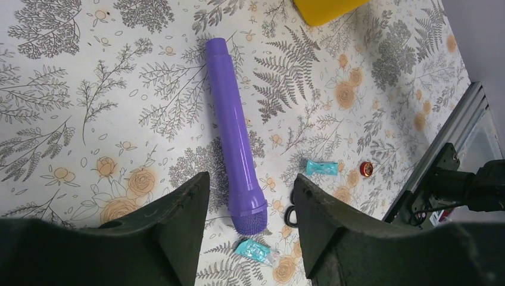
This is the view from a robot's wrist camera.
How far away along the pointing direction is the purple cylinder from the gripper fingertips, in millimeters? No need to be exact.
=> 112 mm.
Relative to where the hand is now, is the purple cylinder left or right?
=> Left.
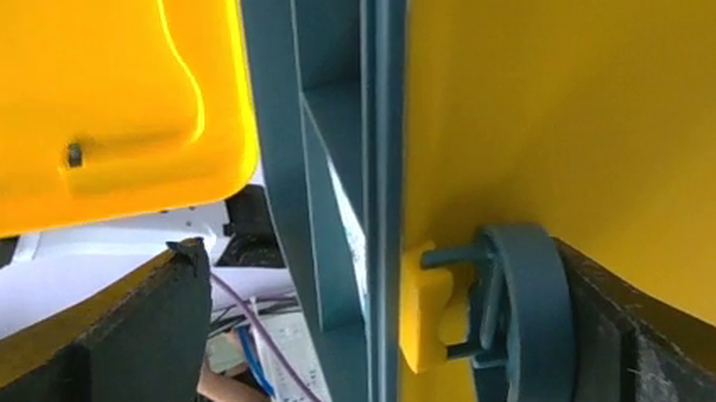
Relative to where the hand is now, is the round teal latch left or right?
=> Right.
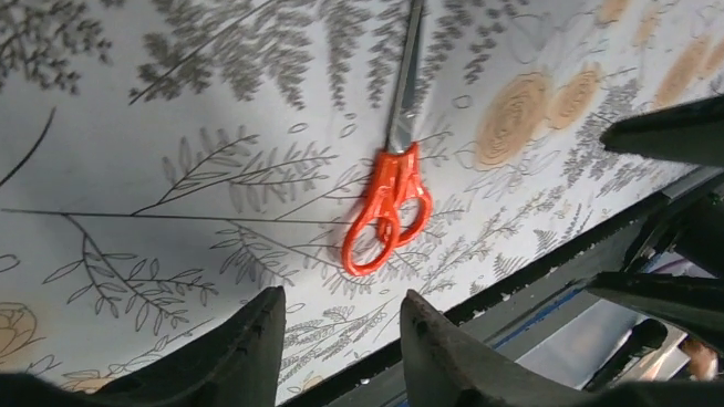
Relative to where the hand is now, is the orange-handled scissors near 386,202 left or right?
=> Right.
